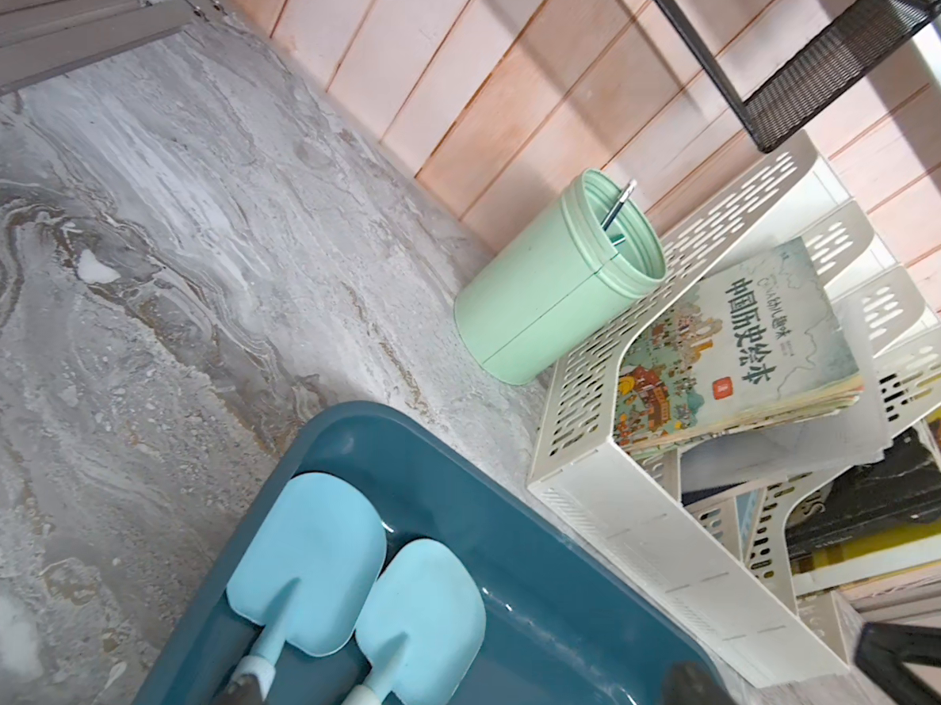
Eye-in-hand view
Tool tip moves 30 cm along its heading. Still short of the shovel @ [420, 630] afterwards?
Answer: nope
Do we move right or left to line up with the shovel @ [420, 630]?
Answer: Confirmed: left.
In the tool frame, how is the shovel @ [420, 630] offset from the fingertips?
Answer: The gripper should go 2.7 cm to the left, 16.6 cm down and 15.0 cm forward.
